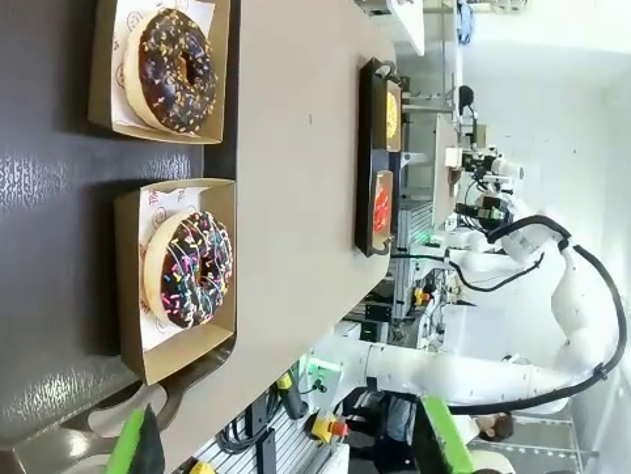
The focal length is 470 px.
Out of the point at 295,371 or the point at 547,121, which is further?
the point at 547,121

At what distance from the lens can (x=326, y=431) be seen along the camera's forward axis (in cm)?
118.9

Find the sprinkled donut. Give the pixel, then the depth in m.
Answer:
[189, 267], 0.348 m

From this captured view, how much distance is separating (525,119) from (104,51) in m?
4.892

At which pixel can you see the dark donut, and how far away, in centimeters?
[178, 54], 31.8 centimeters

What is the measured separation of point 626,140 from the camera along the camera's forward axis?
3957 mm

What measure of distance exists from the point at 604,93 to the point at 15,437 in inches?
203.27

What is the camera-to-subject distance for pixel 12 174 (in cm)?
23.7

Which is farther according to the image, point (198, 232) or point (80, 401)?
point (198, 232)

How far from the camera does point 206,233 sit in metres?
0.368

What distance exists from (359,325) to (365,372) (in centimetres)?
166.2

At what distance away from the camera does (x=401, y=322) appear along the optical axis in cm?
277.9

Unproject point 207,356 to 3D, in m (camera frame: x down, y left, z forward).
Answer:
(0.110, 0.099, 0.420)

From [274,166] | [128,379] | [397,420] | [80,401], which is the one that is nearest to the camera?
[80,401]

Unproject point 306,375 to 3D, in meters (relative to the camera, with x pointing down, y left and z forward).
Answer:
(0.323, 0.018, 1.079)

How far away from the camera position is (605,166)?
165.03 inches

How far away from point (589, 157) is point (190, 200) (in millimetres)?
4906

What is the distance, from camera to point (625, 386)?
3417 mm

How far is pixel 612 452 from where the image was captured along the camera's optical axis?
3.312m
